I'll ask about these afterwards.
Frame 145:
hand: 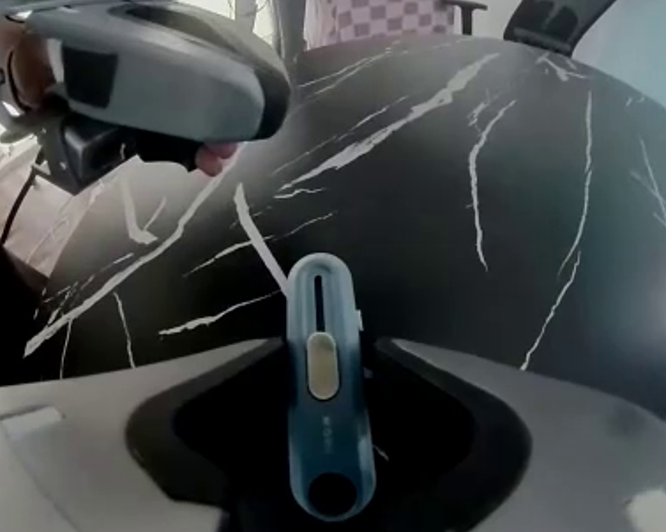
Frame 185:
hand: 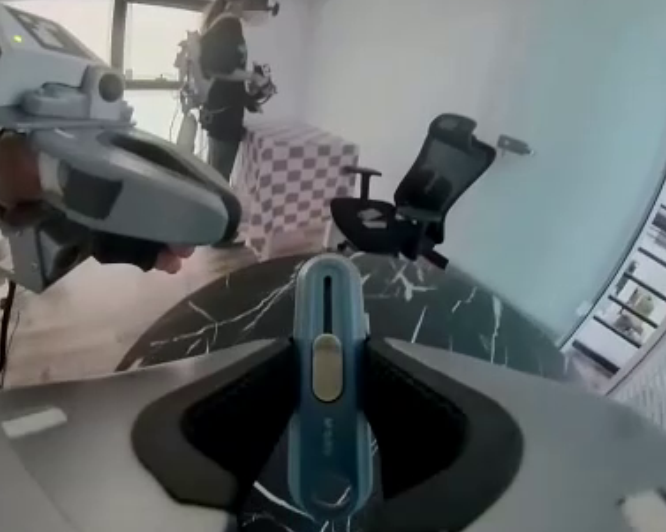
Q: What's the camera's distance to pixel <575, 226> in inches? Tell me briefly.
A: Looks like 47.5 in.
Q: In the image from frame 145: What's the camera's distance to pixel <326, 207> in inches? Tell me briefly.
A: Estimated at 6.3 in.
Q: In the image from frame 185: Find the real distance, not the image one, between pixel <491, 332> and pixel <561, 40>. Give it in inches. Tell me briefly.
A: About 65.1 in apart.
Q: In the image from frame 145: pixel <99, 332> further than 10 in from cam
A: no
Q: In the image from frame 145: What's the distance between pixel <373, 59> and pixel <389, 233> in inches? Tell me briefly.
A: Somewhere around 11.0 in.
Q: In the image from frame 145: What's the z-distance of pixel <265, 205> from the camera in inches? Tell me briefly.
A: About 6.5 in from the camera.
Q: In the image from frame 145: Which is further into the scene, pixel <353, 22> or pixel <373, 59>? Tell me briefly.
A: Pixel <353, 22>.
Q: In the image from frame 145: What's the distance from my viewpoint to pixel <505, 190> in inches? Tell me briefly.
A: About 6.0 in from the camera.
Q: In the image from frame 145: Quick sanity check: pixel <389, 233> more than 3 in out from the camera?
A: yes
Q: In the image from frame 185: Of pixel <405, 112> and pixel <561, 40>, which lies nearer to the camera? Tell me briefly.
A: Pixel <561, 40>, I think.
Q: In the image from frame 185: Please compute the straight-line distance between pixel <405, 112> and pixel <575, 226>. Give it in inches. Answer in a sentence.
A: My estimate is 55.3 in.
